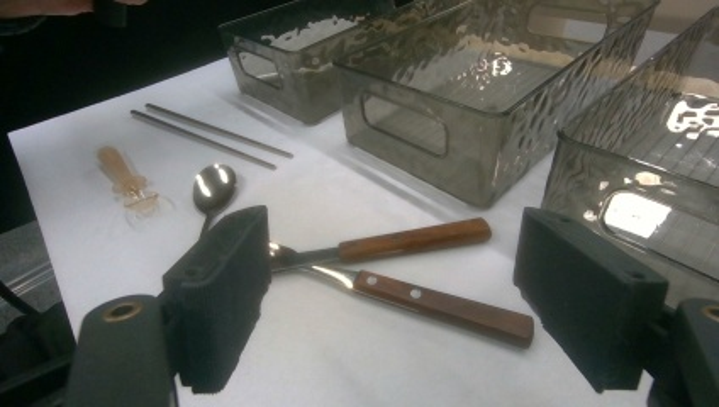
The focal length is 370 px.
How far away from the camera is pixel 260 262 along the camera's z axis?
0.09 meters

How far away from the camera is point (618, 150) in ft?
0.94

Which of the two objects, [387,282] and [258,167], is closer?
[387,282]

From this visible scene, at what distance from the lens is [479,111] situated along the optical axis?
21.4 centimetres

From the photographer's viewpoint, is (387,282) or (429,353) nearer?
(429,353)

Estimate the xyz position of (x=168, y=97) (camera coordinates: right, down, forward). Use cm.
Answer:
(-24.2, -13.5, 46.6)

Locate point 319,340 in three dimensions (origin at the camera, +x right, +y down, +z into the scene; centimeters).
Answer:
(-2.2, 7.5, 20.1)

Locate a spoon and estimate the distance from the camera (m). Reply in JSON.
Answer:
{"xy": [211, 185], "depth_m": 0.299}

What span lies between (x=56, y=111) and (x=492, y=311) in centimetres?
129.6

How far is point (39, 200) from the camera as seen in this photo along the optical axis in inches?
12.92

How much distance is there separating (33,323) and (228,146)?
8.50 inches

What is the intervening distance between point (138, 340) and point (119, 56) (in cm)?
126.4

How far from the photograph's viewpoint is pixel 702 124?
306mm

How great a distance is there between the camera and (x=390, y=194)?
0.936 ft

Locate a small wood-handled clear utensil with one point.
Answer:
(128, 180)

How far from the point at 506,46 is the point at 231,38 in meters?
0.32

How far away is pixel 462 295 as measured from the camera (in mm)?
212

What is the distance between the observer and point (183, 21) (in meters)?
1.08

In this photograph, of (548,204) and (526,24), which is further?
(526,24)
